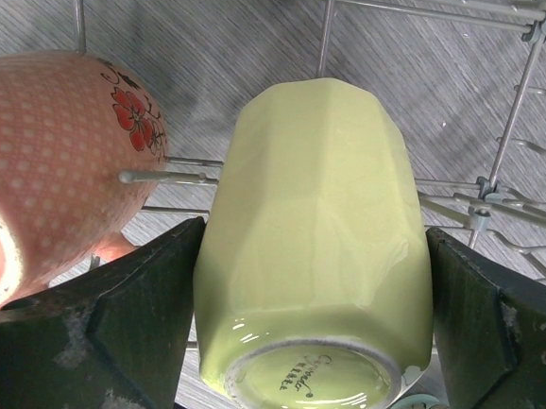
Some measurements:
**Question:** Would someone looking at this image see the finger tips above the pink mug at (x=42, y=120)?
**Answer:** No.

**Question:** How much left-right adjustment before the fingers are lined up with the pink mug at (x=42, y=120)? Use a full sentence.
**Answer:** In the left-right direction, the pink mug at (x=42, y=120) is displaced from the claw by 7.7 cm to the left.

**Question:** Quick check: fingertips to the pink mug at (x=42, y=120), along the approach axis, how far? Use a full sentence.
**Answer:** Only counting the approach direction, the pink mug at (x=42, y=120) is forward of the fingertip plane by 0.6 cm.

